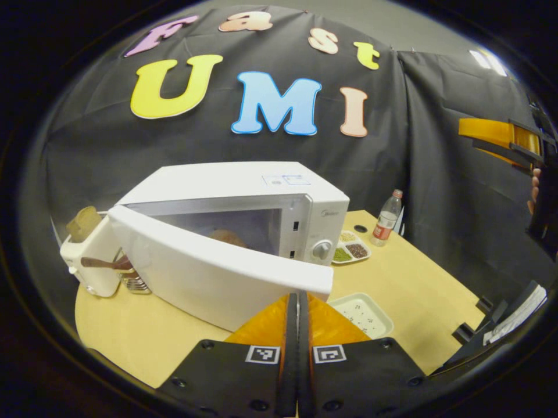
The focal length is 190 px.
Identify the one closer to the camera: the empty pale tray at pixel <362, 310> or the point at <336, 267>. Reply in plain English.
Between the empty pale tray at pixel <362, 310> and the point at <336, 267>, the lens is nearest to the empty pale tray at pixel <362, 310>.
quick check: the bottle at pixel <386, 219> or the white microwave at pixel <251, 186> closer to cam? Reply in plain English.
Of the white microwave at pixel <251, 186> and the bottle at pixel <386, 219>, the one nearer the lens is the white microwave.
Distance to the point at <435, 140> exceeds distance to the point at <164, 125> by how much? (Unit: centimetres) Reply in plain English.
The point at <435, 140> sits deeper in the scene than the point at <164, 125>, by 15.4 cm.
What distance is the point at <293, 107> from the camera at? (Unit: centimetres) Reply in plain English.
The z-distance from the camera to the point at <293, 107> is 64.7 cm.
How far into the scene is the point at <310, 142>, counting from the camera? (Unit: centimetres) Reply in plain English.
In camera coordinates, the point at <310, 142> has a depth of 74.7 cm.
Compared to the point at <273, 348>, how much farther from the lens is the point at <392, 236>? (Unit: centimetres) Reply in plain English.
How much farther the point at <392, 236> is than the point at <273, 348> from the camera: 59.1 cm.
Estimate the distance that separates the white microwave at pixel <251, 186> and the empty pale tray at pixel <362, 310>. (Unit: centimetres) Reply in plain English.
Straight-line distance, the white microwave at pixel <251, 186> to the empty pale tray at pixel <362, 310>: 40.9 cm.
